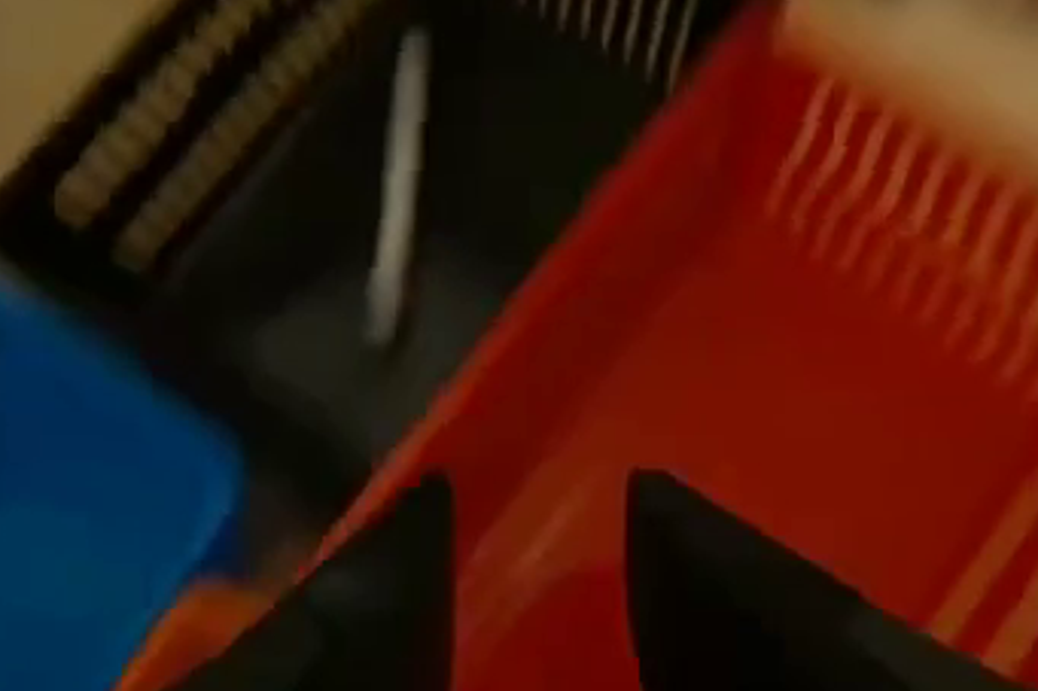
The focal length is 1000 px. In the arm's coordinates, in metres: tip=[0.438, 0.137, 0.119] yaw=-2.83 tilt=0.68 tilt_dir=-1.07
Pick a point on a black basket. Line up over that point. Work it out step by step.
Black basket: at (184, 211)
Going straight down, the gripper lands at: (583, 577)
Offset right in the image ~ -0.100 m
Offset up in the image ~ 0.092 m
Image right, in the arm's axes = (cos(yaw), sin(yaw)) = (cos(-2.83), sin(-2.83)) = (-0.952, -0.307)
Image up, in the arm's axes = (-sin(yaw), cos(yaw)) = (0.307, -0.952)
Move = offset right * image right + offset up * image up = -0.100 * (-0.952, -0.307) + 0.092 * (0.307, -0.952) = (0.123, -0.057) m
Target = tip + move = (0.438, 0.137) + (0.123, -0.057) = (0.561, 0.080) m
Distance to move = sqrt(0.123**2 + (-0.057)**2) = 0.136 m
Already lined up (within 0.02 m)? 0.136 >= 0.02, so no
